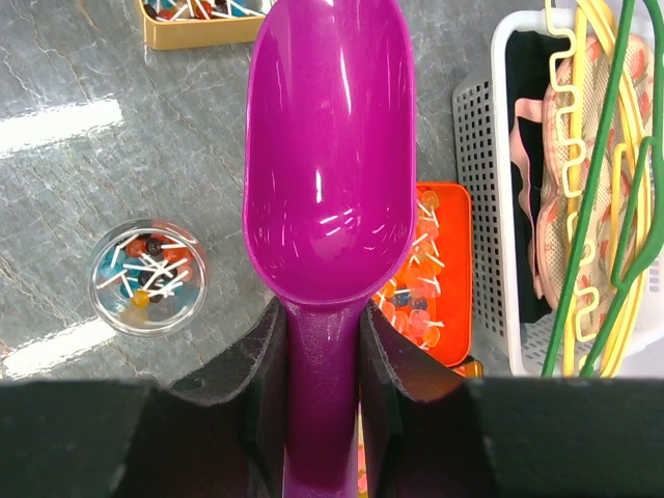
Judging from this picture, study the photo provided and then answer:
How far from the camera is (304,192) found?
0.466 ft

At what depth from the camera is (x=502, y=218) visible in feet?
1.164

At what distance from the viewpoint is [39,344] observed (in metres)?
0.313

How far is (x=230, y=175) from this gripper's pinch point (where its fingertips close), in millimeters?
245

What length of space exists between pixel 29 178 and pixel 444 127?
0.392 m

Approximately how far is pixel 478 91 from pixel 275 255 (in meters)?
0.333

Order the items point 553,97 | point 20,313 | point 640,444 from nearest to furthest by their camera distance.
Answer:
point 640,444 < point 20,313 < point 553,97

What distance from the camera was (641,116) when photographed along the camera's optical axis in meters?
0.407

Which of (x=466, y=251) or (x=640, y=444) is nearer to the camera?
(x=640, y=444)

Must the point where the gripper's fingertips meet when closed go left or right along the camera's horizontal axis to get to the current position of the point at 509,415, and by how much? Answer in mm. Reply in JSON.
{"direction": "right", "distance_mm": 16}

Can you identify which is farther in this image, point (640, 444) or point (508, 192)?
point (508, 192)

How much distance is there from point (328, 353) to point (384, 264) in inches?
1.30

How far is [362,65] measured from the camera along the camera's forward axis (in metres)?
0.140

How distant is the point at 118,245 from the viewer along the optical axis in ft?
1.040

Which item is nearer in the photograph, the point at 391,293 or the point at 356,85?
the point at 356,85

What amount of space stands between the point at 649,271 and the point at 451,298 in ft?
0.835

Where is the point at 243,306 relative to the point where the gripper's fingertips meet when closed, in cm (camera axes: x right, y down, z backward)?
(-7.8, 3.2, -22.6)

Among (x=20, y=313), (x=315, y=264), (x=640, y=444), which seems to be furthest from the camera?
(x=20, y=313)

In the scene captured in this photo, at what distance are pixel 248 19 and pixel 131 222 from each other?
0.191 meters

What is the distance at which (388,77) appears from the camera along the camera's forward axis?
0.137 m

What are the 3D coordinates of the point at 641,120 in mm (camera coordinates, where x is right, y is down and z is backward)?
(307, -127, -395)

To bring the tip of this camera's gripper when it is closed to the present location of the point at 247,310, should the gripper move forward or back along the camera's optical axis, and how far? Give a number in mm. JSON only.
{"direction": "forward", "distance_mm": 228}

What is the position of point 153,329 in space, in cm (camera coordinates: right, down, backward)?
(-15.0, 6.7, -34.0)

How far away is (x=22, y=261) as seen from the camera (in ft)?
1.000

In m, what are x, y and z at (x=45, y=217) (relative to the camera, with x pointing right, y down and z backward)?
(-0.219, -0.025, -0.308)

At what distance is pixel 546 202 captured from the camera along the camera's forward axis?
1.323ft

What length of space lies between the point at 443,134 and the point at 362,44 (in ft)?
1.101
